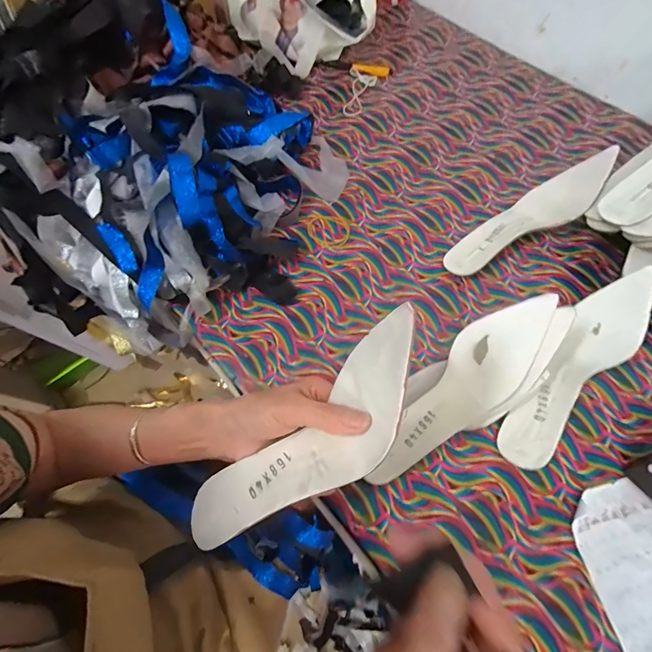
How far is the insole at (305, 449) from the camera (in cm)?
26.3
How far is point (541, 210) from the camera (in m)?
0.446
